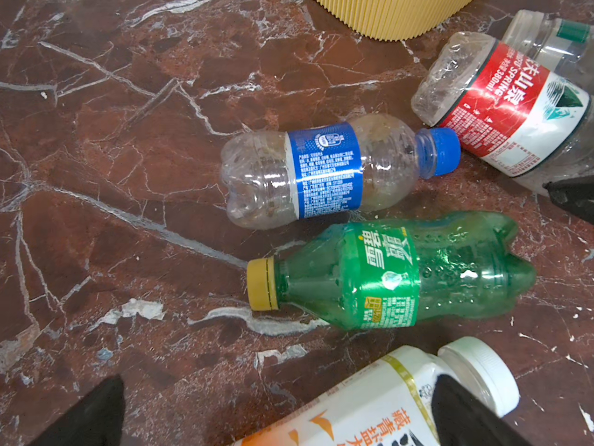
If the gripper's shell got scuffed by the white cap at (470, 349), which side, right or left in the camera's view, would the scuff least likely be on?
left
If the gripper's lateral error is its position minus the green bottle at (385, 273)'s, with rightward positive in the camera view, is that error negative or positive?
negative
